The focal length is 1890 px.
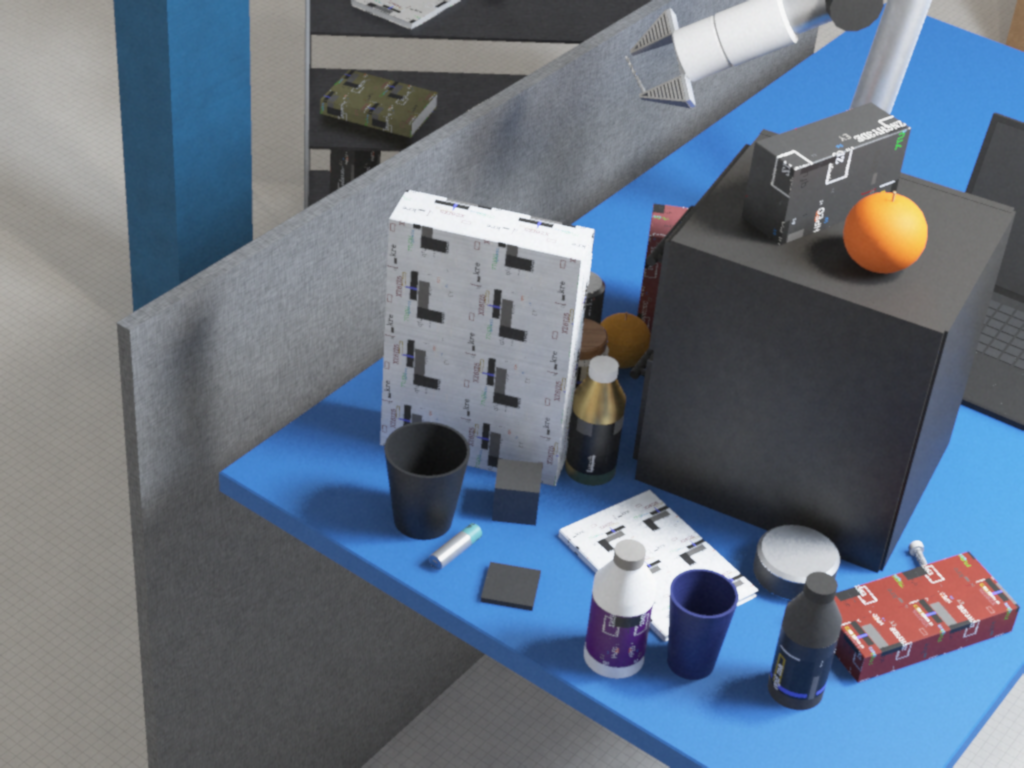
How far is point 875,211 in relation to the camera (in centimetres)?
180.5

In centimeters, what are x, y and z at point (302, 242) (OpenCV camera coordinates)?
(-24.0, -16.2, 216.8)

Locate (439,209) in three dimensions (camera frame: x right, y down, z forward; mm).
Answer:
(-73, -176, 1905)

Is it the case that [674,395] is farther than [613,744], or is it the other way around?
[613,744]

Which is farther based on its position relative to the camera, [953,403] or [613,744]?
[613,744]

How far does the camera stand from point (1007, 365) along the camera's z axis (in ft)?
7.39

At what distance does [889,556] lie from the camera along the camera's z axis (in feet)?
6.51

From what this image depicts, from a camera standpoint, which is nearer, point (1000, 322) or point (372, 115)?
point (1000, 322)

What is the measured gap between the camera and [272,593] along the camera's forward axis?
246.1 cm

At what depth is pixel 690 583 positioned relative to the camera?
5.985 ft

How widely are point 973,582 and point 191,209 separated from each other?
195.1 cm

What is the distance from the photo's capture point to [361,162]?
398.9cm

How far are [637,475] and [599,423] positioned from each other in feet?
0.32

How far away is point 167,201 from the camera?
3.44m

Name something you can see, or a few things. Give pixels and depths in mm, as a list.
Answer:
- bottle (620, 612): 1774 mm
- block (517, 492): 1964 mm

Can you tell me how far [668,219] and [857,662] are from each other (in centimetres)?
59.8

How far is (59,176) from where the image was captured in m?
4.13

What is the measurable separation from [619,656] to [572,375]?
32.1 cm
